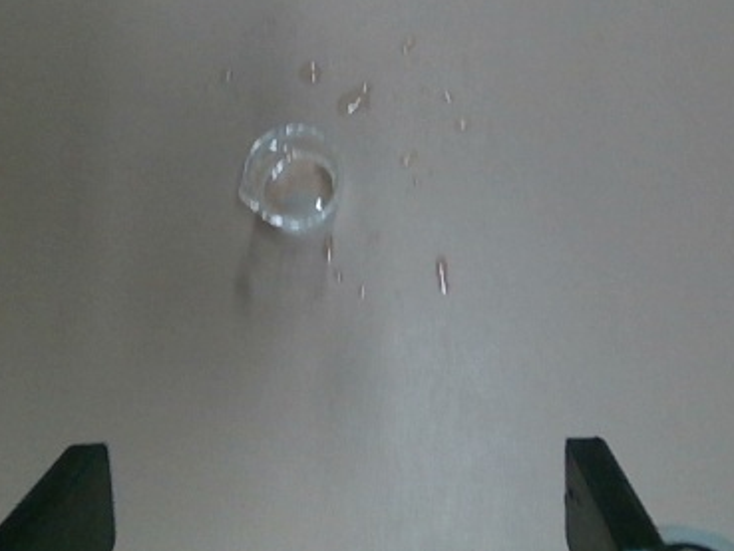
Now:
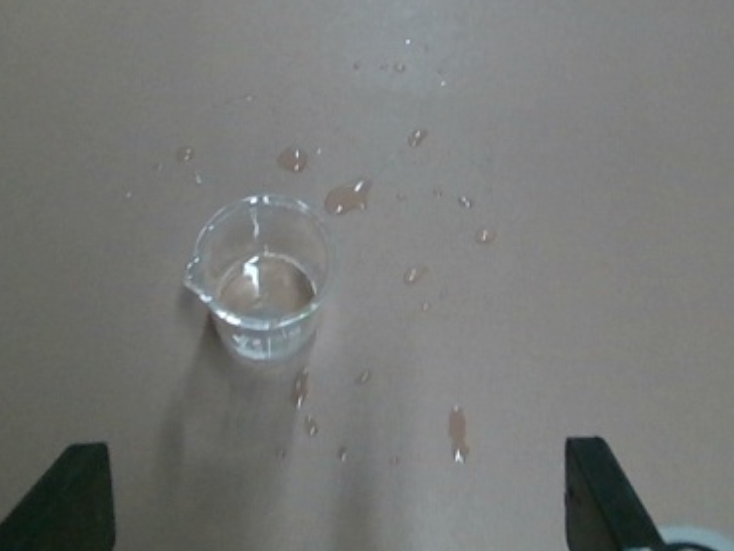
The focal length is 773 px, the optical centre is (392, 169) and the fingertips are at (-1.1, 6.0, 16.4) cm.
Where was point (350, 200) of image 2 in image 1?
[356, 102]
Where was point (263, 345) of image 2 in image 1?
[299, 220]
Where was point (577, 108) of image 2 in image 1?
[544, 8]
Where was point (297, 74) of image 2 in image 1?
out of view
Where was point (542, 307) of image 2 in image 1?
[507, 178]
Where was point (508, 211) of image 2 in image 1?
[482, 104]
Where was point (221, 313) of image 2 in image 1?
[266, 215]
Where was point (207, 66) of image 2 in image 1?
out of view
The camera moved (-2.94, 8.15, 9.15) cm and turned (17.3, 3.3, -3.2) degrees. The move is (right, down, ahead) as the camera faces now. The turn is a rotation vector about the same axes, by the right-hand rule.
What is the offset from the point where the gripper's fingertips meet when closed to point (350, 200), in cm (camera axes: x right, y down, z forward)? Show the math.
In image 1: (356, 102)
Lens distortion: small
Without the rotation = (356, 102) rotated by (-17.3, -3.3, 3.2) degrees = (307, 335)
Shift in y = 335 − 200 = 135 px
Pixels from centre = 335 − 169 = 166 px
Depth = (focal length × move down − pixels from centre × move ahead) / shift = (773 × 8.15 − 166 × 9.15) / 135 = (6299.95 − 1518.9) / 135 = 4781.05 / 135 = 35.4 cm
Right of the camera = (x − centre x) × depth / focal length = (350 − 392) × 35.4 / 773 = -1.9 cm
Down from the camera = (y − centre y) × depth / focal length = (200 − 169) × 35.4 / 773 = 1.4 cm
From the fingertips = (right, down, depth) − fingertips = (-1.9, 1.4, 35.4) − (-1.1, 6.0, 16.4) = (-0.8, -4.6, 19.0) cm
Between the fingers? no
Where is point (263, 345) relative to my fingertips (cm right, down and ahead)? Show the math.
In image 1: (299, 220)
Lens distortion: small
Without the rotation = (299, 220) rotated by (-17.3, -3.3, 3.2) degrees = (235, 461)
Shift in y = 461 − 345 = 116 px
Pixels from centre = 461 − 169 = 292 px
Depth = (focal length × move down − pixels from centre × move ahead) / shift = (773 × 8.15 − 292 × 9.15) / 116 = (6299.95 − 2671.8) / 116 = 3628.15 / 116 = 31.3 cm
Right of the camera = (x − centre x) × depth / focal length = (263 − 392) × 31.3 / 773 = -5.2 cm
Down from the camera = (y − centre y) × depth / focal length = (345 − 169) × 31.3 / 773 = 7.1 cm
From the fingertips = (right, down, depth) − fingertips = (-5.2, 7.1, 31.3) − (-1.1, 6.0, 16.4) = (-4.1, 1.1, 14.9) cm
Between the fingers? no
